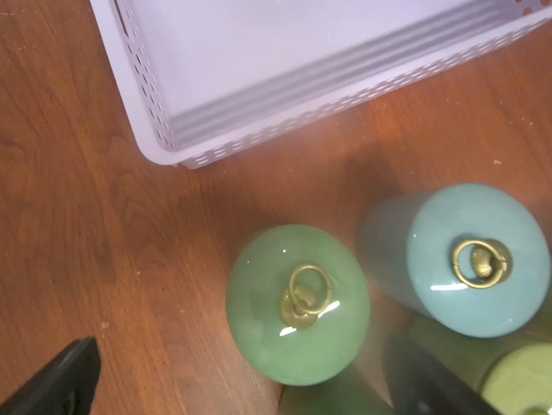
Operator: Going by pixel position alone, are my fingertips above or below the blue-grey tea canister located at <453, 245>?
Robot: below
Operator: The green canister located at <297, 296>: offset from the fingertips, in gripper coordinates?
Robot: right: 27 mm, down: 38 mm and forward: 51 mm
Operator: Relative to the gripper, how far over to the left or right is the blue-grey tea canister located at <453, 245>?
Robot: right: 113 mm
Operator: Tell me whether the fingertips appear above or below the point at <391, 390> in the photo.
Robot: above
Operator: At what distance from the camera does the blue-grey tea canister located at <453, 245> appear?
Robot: 167 mm
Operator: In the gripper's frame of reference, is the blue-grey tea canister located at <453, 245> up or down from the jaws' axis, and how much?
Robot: down: 22 mm
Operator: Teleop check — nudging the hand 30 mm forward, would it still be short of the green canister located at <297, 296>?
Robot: yes
